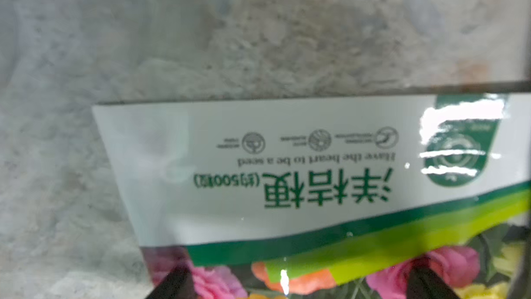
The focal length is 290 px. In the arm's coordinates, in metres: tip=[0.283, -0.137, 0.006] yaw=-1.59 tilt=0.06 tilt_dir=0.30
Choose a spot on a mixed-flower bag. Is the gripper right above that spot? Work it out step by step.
Mixed-flower bag: at (317, 167)
Going straight down, the gripper lands at: (300, 282)
Gap right in the image ≈ 0.004 m
Gap up in the image ≈ 0.043 m
Image right, in the arm's axes = (cos(yaw), sin(yaw)) = (cos(-1.59), sin(-1.59)) = (-0.019, -1.000)
Image up, in the arm's axes = (-sin(yaw), cos(yaw)) = (1.000, -0.019)
Move = gap right × image right + gap up × image up = 0.004 × (-0.019, -1.000) + 0.043 × (1.000, -0.019) = (0.043, -0.005) m
New position = tip + move = (0.283, -0.137) + (0.043, -0.005) = (0.326, -0.142) m
Length of the move = √(0.043² + (-0.005)²) = 0.043 m
Lined up (within 0.02 m)? 0.043 ≥ 0.02, so no
